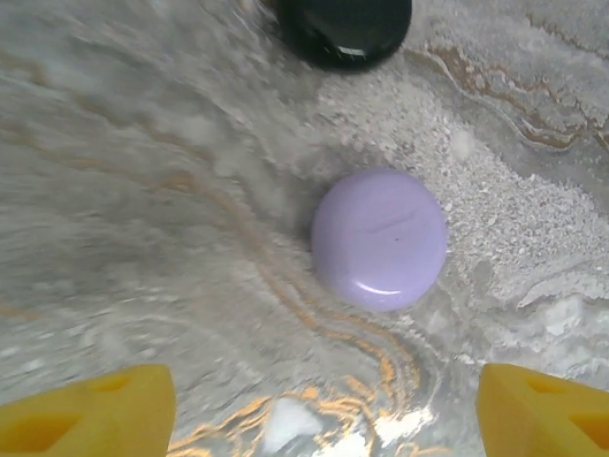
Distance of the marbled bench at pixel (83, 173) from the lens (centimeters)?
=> About 13.9 centimeters
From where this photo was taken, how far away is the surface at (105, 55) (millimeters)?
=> About 141 millimeters
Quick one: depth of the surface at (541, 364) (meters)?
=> About 0.197 meters
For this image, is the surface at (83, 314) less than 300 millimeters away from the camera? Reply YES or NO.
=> YES
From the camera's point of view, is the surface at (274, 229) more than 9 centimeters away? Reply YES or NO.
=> YES
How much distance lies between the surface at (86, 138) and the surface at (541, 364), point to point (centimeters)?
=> About 20.1 centimeters
